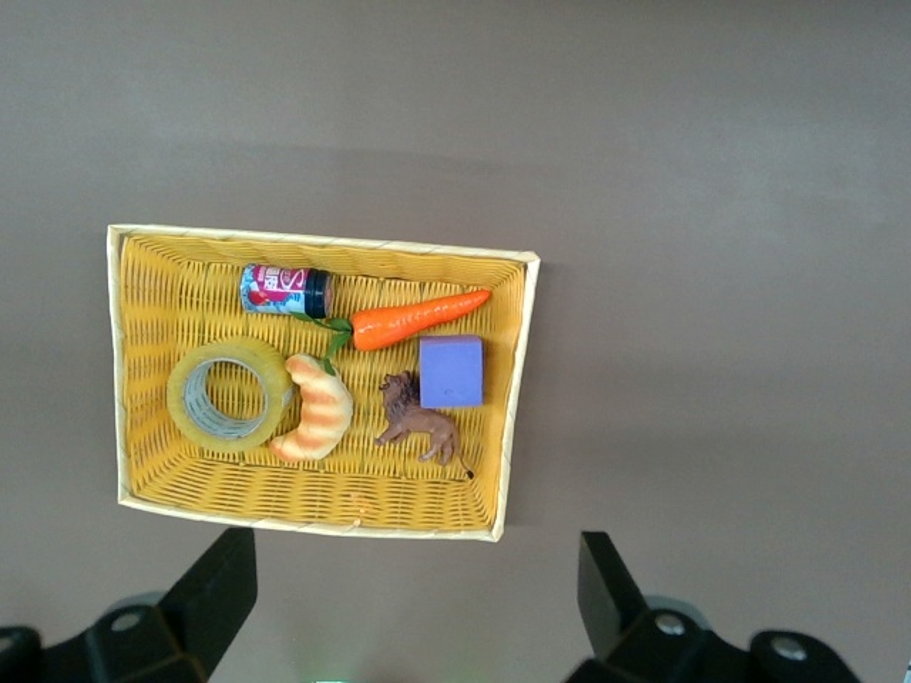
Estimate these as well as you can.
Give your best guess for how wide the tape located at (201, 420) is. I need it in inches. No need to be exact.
~5 in.

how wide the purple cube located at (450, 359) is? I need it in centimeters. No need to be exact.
~6 cm.

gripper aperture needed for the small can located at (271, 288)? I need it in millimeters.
~42 mm.

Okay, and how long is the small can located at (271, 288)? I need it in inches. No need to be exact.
~3 in.

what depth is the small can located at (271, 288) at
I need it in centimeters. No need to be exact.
~52 cm.

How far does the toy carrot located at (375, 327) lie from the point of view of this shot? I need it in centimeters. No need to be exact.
~54 cm.

